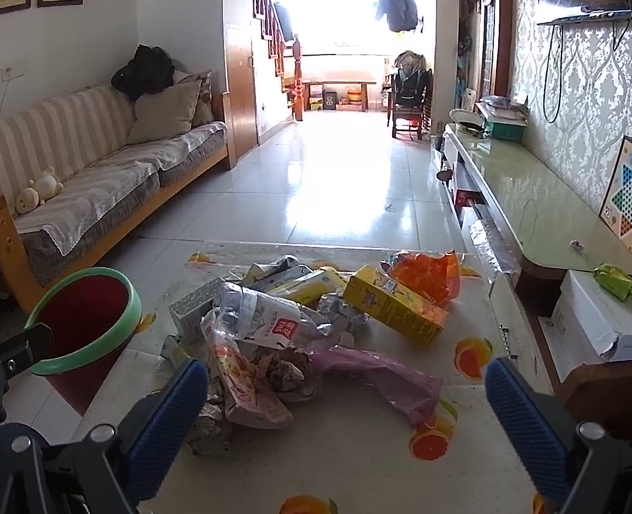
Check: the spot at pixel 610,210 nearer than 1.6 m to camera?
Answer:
Yep
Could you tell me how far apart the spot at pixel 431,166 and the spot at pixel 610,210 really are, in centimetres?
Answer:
About 171.1 cm
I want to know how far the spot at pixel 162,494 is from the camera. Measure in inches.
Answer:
About 9.8 in
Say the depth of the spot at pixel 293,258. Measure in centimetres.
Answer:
About 51.2 cm
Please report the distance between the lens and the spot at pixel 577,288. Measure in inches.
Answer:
About 21.1 in
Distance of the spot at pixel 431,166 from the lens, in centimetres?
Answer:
About 235.0 cm
